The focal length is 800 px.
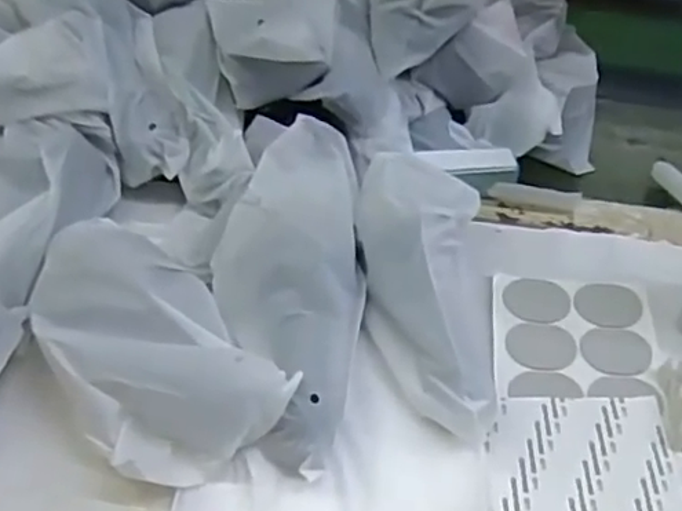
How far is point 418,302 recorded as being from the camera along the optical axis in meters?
0.48

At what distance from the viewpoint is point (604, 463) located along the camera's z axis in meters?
0.45

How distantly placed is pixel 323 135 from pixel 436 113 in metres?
0.17

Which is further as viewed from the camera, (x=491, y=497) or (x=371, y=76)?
(x=371, y=76)

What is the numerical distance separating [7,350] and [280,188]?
0.18 m

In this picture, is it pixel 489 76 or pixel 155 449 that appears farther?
pixel 489 76

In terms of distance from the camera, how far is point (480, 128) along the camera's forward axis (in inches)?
26.04

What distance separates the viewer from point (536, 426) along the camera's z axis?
47.3cm

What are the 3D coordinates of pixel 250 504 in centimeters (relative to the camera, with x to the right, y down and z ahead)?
(-4.8, 13.4, 43.5)

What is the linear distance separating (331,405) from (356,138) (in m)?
0.23

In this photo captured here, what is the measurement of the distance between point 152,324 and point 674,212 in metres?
0.41

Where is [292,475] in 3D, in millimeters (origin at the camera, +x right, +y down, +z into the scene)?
(-26, 121, 444)

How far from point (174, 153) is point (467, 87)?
0.818 ft

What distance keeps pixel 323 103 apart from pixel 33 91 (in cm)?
19.7

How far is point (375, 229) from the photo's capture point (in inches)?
19.99

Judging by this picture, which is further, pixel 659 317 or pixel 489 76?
pixel 489 76

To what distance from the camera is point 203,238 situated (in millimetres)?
574

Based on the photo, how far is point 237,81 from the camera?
585mm

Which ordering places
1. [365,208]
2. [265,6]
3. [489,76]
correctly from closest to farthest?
1. [365,208]
2. [265,6]
3. [489,76]

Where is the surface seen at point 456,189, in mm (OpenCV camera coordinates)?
(81, -46, 553)

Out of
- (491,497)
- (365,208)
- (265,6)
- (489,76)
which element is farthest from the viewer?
(489,76)

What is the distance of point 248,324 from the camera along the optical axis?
1.594 feet

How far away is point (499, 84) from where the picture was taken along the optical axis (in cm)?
64.7
